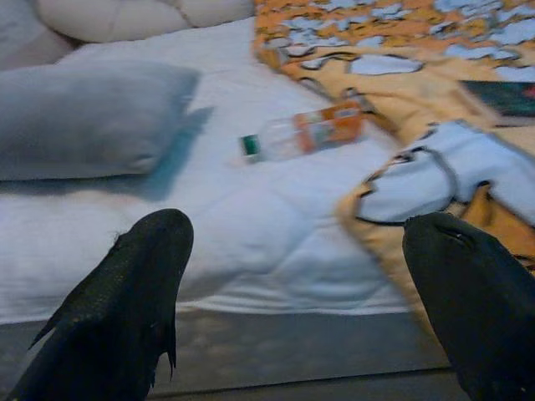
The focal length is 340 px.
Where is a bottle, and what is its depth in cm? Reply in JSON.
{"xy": [309, 133], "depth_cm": 47.4}
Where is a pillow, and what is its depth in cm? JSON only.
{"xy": [86, 120], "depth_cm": 42.6}
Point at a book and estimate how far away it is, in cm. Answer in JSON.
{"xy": [506, 102], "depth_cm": 45.8}
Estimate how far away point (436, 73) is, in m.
0.557
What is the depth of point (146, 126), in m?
0.436
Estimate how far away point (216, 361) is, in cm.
47.9
